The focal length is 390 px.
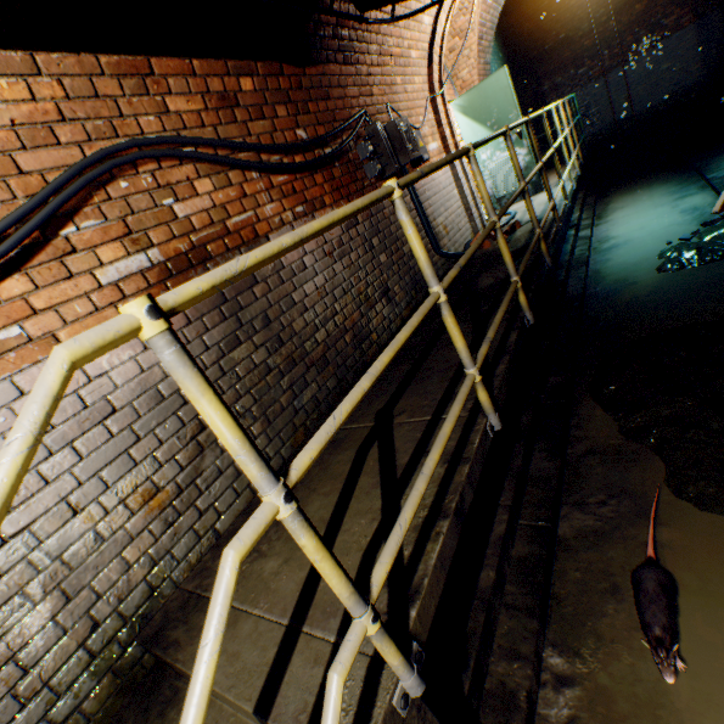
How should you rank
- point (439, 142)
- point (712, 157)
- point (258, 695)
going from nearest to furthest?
point (258, 695) < point (439, 142) < point (712, 157)

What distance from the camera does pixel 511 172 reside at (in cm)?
721

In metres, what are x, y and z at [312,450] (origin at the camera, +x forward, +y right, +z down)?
(1.04, -0.13, 0.24)

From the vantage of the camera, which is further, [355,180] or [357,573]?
[355,180]

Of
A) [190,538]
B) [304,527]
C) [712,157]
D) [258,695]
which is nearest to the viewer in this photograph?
[304,527]

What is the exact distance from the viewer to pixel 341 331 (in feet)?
11.2

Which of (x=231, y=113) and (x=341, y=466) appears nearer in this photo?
(x=341, y=466)

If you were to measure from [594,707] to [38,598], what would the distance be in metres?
2.38

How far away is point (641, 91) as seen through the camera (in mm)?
10805

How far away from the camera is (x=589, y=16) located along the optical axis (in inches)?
414

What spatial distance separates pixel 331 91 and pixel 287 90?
689mm

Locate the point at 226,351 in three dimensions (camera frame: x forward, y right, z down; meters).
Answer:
(2.51, -0.87, -0.07)

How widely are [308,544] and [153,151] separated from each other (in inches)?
91.7

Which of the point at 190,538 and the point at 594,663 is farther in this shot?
the point at 190,538

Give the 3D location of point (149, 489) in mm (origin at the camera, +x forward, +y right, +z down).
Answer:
(2013, -1100, 663)

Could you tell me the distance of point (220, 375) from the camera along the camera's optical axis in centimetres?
245

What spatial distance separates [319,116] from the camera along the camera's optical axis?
3.60 meters

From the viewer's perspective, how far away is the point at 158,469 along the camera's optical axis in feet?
6.78

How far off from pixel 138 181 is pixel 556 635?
3269mm

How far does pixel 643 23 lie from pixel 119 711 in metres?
15.7

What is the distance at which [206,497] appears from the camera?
2237mm

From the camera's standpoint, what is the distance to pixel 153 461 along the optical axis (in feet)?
6.75

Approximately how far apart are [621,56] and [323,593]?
14.5m
